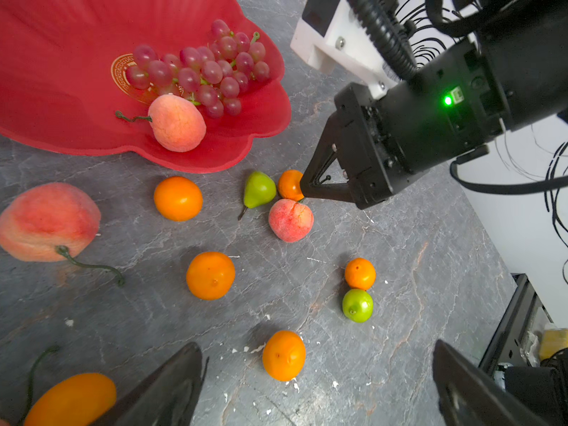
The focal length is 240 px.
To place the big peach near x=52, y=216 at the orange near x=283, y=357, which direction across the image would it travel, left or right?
right
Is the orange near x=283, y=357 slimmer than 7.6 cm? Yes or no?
Yes
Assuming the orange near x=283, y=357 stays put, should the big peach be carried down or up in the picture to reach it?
down
